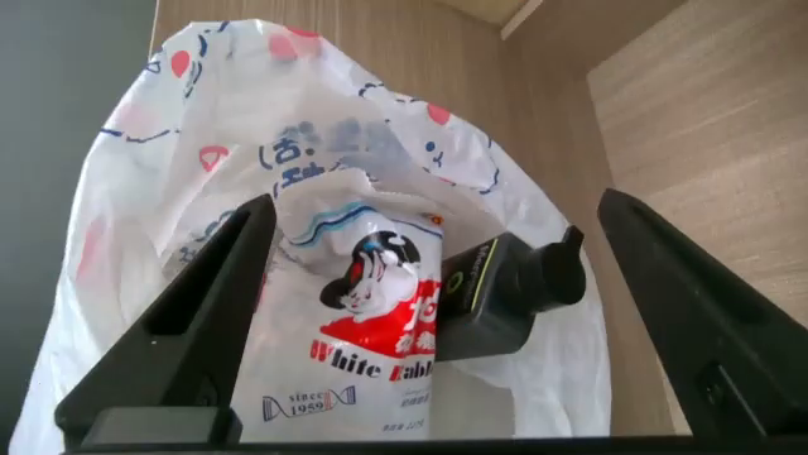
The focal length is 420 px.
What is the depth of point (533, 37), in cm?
47.0
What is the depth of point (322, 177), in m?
0.25
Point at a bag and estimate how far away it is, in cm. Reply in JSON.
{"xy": [254, 113], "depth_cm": 20.8}
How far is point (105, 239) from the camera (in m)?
0.14
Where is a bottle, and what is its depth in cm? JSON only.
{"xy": [509, 282], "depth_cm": 21.8}
